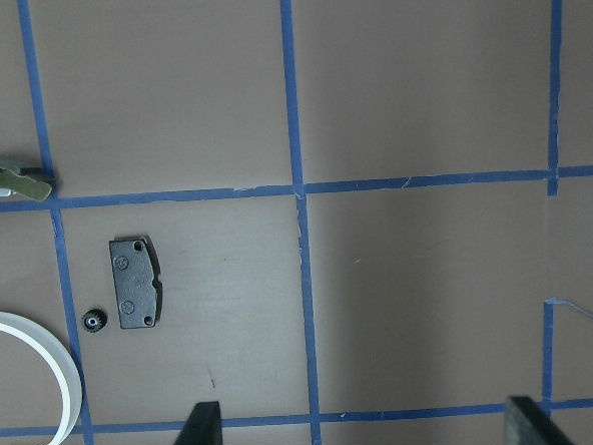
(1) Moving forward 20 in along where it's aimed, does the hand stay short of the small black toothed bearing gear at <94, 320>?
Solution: No
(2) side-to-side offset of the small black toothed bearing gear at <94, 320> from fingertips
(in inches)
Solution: 9.6 left
